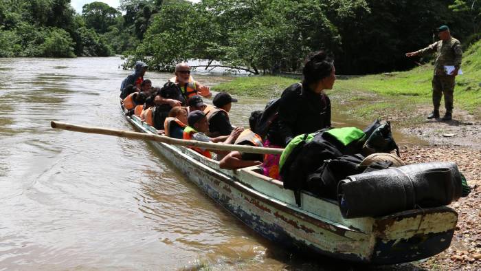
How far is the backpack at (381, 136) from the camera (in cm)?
374.4
